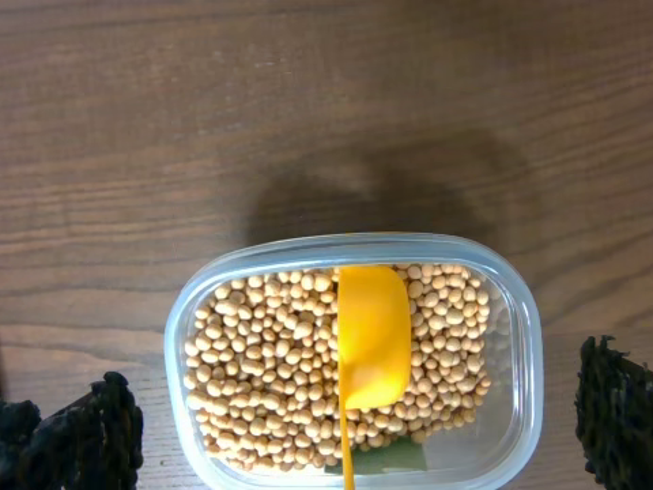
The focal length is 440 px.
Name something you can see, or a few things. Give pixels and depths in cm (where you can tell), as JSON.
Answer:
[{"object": "tan beans", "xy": [278, 355], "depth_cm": 20.2}, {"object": "clear tub", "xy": [517, 339]}, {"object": "yellow scoop", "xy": [373, 334], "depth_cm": 19.4}]

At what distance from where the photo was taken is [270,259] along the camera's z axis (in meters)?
0.19

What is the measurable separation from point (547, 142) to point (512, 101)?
0.03 meters

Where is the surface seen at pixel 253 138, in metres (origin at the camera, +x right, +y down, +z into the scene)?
(-0.040, -0.060, 0.249)

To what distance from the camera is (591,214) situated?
0.24 metres

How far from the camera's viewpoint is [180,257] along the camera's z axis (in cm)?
26.3

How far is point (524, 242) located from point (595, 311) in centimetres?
5.9

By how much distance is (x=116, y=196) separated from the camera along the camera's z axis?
0.26 meters

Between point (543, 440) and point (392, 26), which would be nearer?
point (392, 26)

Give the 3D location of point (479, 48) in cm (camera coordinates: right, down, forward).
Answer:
(8.2, -10.6, 23.2)

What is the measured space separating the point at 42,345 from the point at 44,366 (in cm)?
1.4

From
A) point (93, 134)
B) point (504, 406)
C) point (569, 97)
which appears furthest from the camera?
point (93, 134)

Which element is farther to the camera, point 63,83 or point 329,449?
point 63,83

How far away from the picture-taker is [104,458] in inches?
3.31

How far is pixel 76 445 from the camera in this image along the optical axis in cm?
7.6

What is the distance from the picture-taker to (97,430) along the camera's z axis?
8.1 centimetres

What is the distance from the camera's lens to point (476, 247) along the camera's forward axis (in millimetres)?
182

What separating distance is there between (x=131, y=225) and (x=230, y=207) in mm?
61
